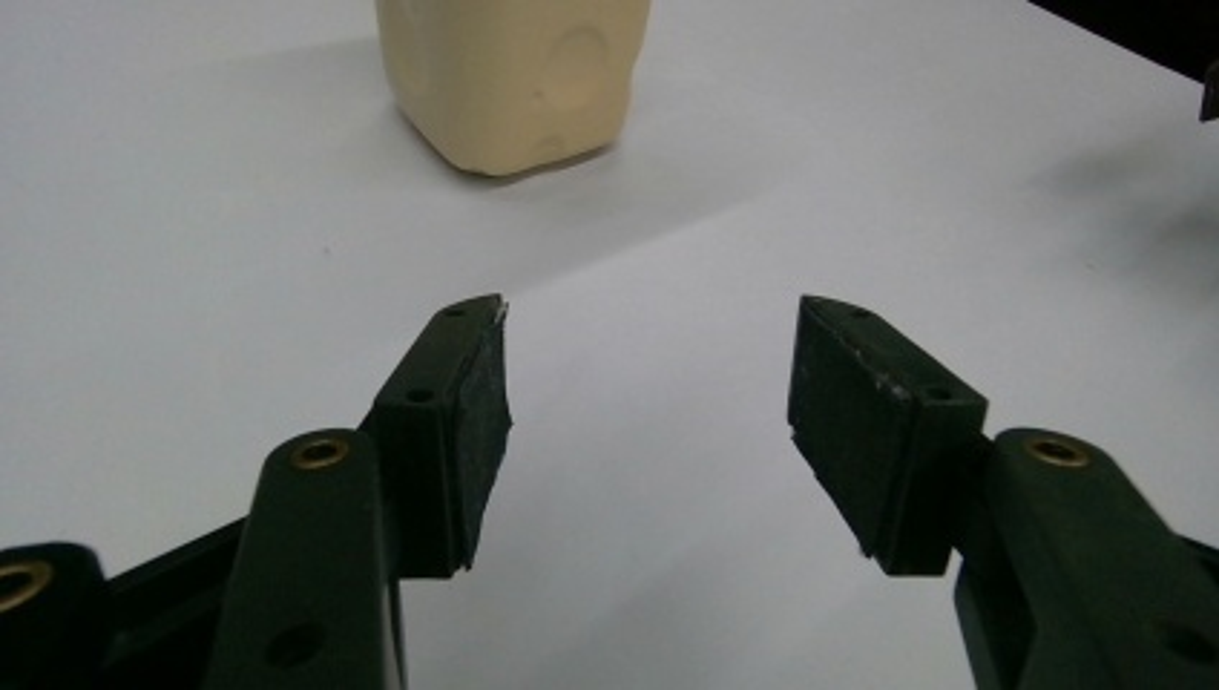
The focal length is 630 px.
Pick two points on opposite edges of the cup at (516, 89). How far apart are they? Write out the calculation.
Actual span ≈ 9.2 cm
Edge pixels: (392, 89), (631, 89)
Span in pixels = 631 - 392 = 239 px
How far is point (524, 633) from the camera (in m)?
0.14
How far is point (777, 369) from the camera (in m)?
0.20
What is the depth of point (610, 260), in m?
0.22
